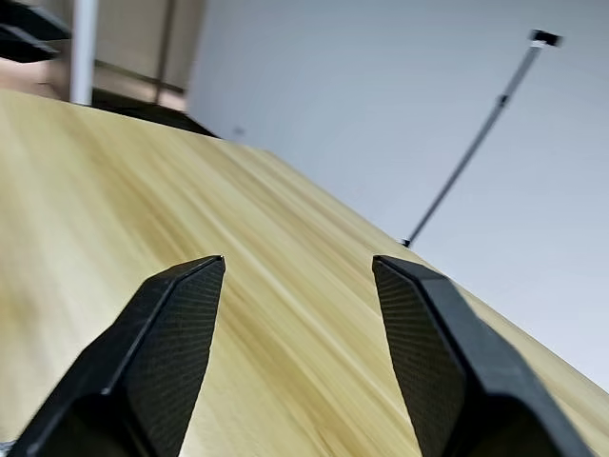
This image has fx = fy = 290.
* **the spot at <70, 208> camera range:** 37.5 centimeters
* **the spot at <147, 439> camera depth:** 5.8 centimeters
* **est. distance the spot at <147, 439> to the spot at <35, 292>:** 29.1 centimeters
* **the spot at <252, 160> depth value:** 97.0 centimeters
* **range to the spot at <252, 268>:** 44.9 centimeters
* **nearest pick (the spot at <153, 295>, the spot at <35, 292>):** the spot at <153, 295>
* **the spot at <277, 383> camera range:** 29.8 centimeters
